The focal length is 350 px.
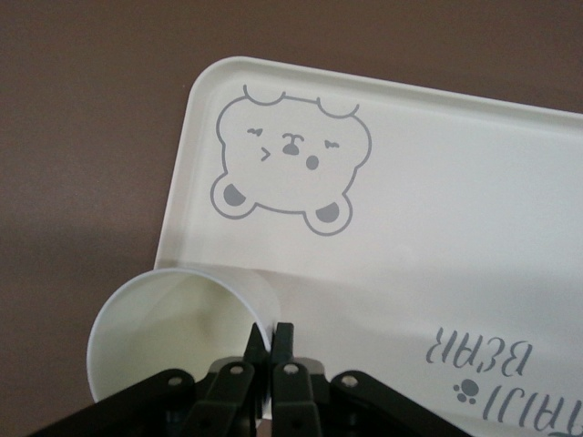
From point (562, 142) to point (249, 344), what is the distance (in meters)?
0.238

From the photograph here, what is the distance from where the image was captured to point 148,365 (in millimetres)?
167

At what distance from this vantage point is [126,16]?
9.66 inches

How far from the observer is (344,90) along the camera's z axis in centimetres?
23.5

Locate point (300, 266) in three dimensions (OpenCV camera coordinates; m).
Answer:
(0.004, 0.028, 0.229)

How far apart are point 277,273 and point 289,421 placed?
143 millimetres

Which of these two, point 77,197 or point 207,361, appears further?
point 77,197

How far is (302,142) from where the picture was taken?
23.4cm

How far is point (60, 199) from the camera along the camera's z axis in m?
0.238

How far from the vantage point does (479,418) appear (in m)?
0.221

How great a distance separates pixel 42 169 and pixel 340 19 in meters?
0.229

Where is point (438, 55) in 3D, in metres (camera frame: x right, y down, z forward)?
(0.098, -0.114, 0.239)

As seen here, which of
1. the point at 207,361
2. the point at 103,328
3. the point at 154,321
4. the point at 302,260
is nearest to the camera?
the point at 103,328

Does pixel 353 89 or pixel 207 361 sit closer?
pixel 207 361

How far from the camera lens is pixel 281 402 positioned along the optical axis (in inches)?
3.78

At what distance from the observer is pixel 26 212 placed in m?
0.238

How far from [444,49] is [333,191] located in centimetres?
12.4
